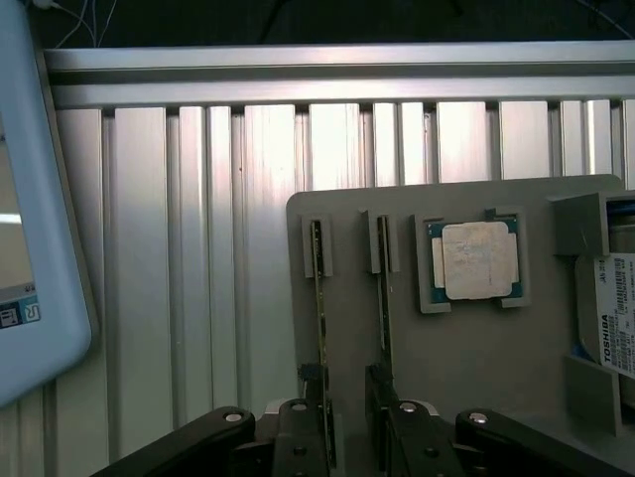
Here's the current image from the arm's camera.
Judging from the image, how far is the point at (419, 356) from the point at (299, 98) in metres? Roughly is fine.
Just about 0.17 m.

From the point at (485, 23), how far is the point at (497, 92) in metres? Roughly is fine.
Estimated: 1.06 m.

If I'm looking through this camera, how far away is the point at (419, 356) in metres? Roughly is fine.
0.23 m.

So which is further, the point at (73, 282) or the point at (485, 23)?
The point at (485, 23) is deeper.

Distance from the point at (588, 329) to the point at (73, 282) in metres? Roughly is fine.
That's roughly 0.29 m.

